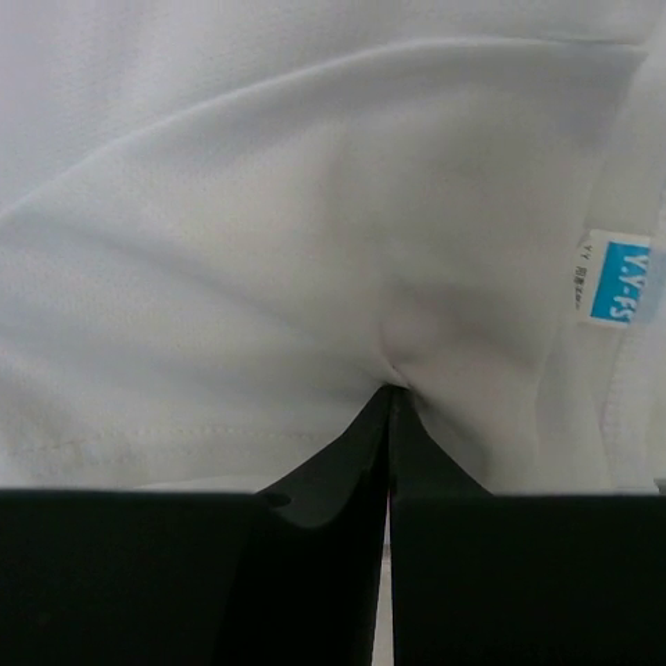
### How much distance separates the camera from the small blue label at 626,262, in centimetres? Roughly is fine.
13 cm from the camera.

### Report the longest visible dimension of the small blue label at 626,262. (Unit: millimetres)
Probably 21 mm.

